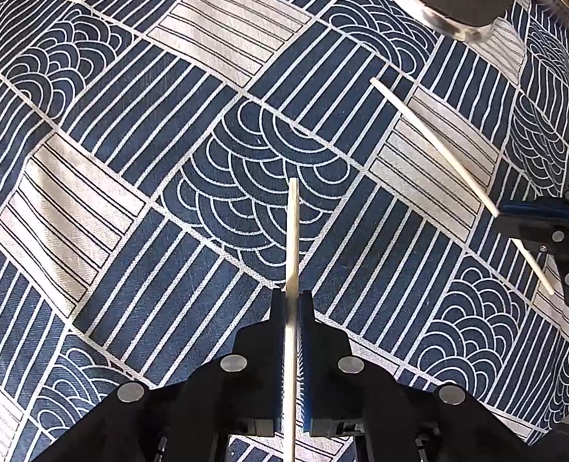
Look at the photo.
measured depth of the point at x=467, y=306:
16.6 cm
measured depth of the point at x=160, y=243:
14.6 cm
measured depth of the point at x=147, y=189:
14.7 cm
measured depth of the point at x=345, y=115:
16.8 cm
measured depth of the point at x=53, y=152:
14.1 cm
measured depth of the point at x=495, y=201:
17.8 cm
